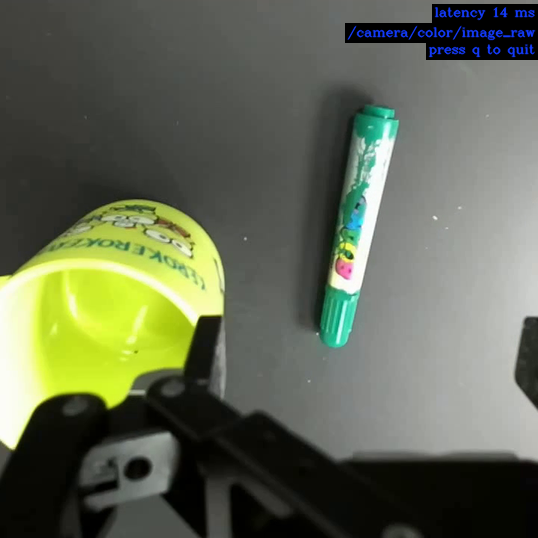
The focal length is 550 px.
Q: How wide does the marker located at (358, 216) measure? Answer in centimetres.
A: 1.8
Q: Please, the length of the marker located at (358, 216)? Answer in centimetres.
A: 11.9
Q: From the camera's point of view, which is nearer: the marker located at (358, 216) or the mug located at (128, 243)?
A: mug
